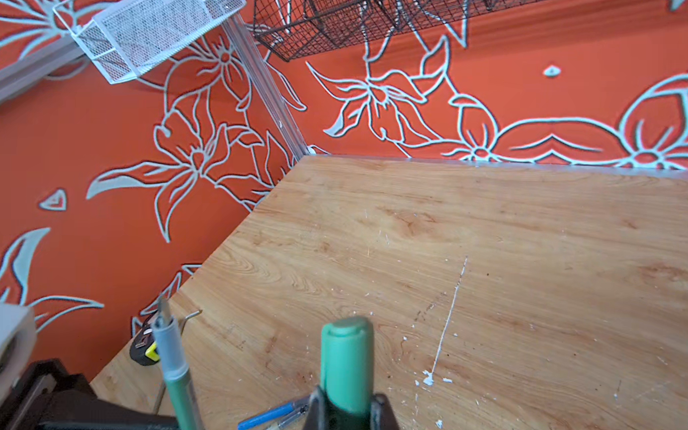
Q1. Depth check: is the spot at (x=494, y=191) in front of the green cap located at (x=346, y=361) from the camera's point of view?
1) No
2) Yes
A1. 1

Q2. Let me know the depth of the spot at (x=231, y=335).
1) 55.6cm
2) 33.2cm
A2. 1

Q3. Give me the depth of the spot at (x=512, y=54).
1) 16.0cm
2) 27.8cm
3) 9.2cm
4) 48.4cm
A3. 4

